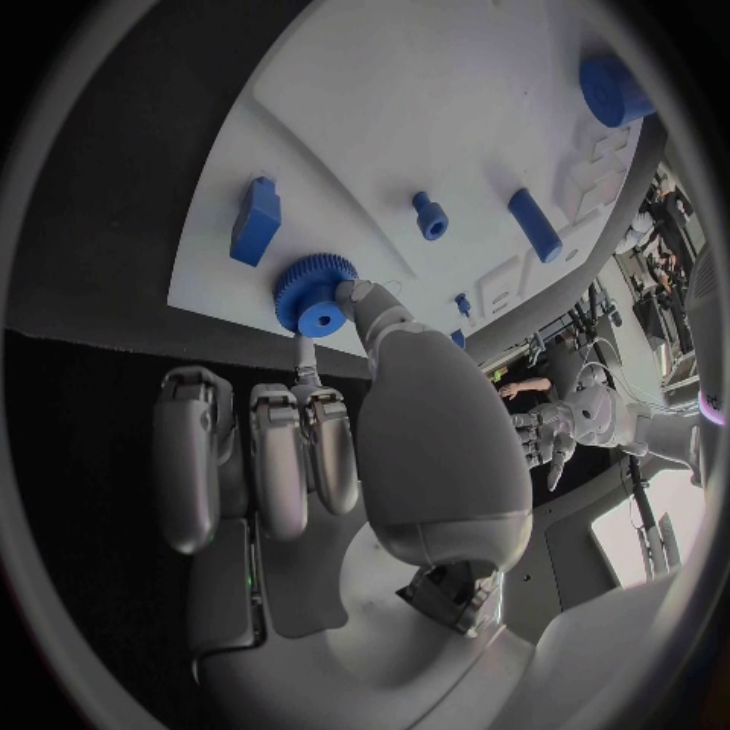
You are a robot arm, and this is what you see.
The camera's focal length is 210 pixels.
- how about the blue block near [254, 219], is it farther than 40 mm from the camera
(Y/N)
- Y
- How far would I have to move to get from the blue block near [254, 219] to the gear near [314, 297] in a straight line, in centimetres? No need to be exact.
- about 6 cm
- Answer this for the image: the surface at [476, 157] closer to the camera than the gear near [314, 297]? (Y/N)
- Y
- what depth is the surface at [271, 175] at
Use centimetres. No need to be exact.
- about 7 cm
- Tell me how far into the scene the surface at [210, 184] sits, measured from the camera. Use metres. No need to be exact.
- about 0.06 m
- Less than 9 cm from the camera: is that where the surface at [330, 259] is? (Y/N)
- N
